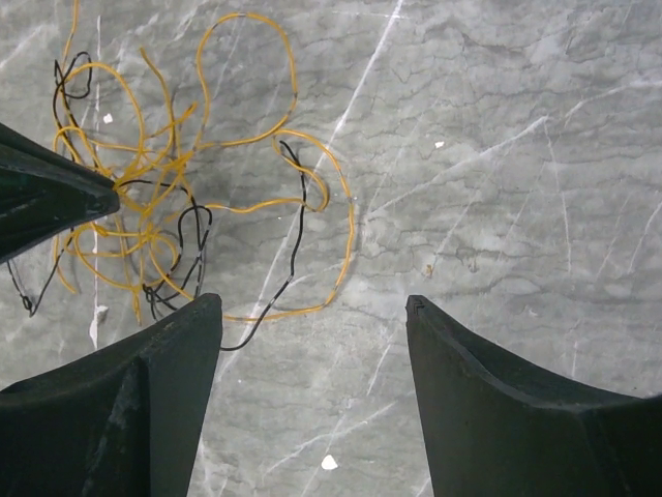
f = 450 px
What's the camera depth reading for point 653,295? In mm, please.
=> Approximately 190 mm.
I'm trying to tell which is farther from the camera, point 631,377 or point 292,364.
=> The farther one is point 292,364.
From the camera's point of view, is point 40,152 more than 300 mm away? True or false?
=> false
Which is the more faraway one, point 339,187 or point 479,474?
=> Point 339,187 is the more distant one.
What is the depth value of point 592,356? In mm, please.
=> About 201 mm.
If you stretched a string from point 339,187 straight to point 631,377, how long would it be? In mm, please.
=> About 159 mm.
